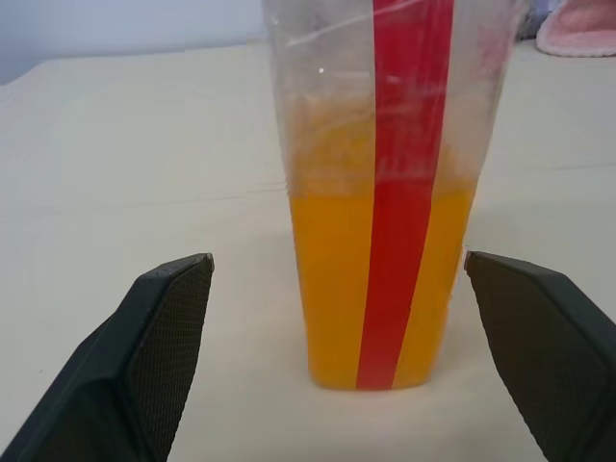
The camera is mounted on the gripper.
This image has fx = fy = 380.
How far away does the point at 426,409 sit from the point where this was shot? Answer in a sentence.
Measured from the camera, the point at 426,409 is 0.124 meters away.
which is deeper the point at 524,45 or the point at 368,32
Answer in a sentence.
Ranking the point at 524,45 and the point at 368,32 by depth, the farther comes out as the point at 524,45.
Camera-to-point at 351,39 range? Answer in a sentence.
Measured from the camera, the point at 351,39 is 0.075 meters away.
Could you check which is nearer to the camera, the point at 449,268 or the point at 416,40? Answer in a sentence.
Comparing the point at 449,268 and the point at 416,40, the smaller distance from the camera belongs to the point at 416,40.
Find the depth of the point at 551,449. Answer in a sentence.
From where the picture was taken, the point at 551,449 is about 0.069 meters away.
